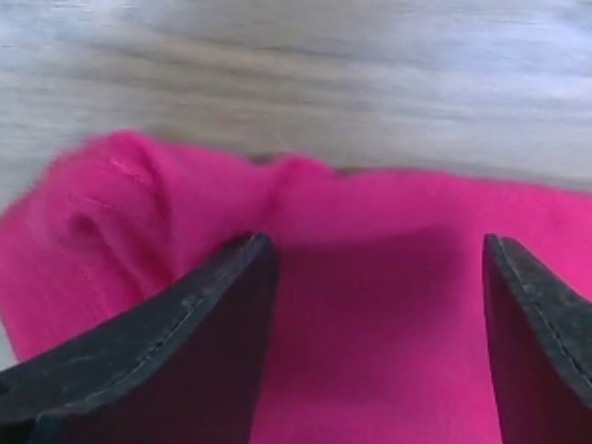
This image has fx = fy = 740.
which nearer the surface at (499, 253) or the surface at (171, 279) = The surface at (499, 253)
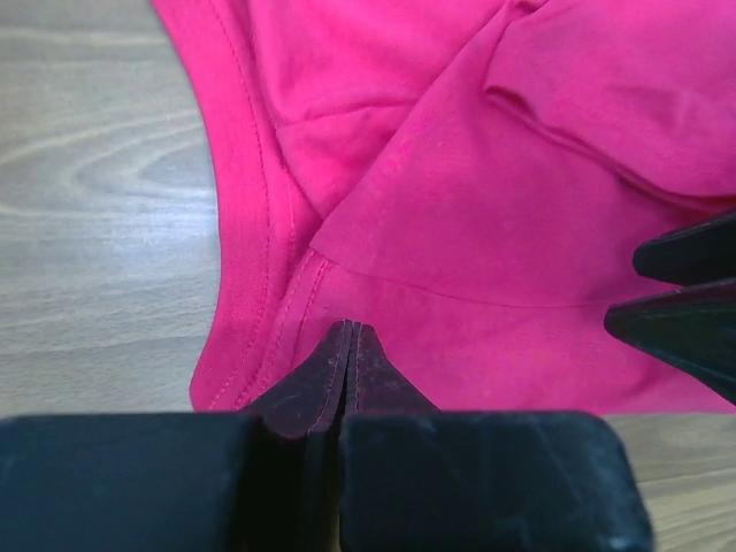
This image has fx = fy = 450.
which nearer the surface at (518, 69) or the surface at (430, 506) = The surface at (430, 506)
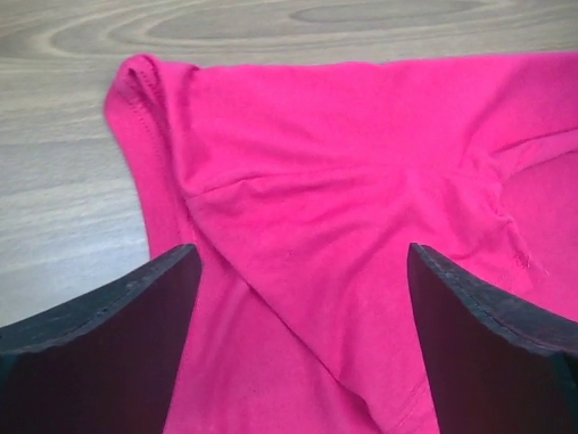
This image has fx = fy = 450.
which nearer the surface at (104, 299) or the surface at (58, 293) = The surface at (104, 299)
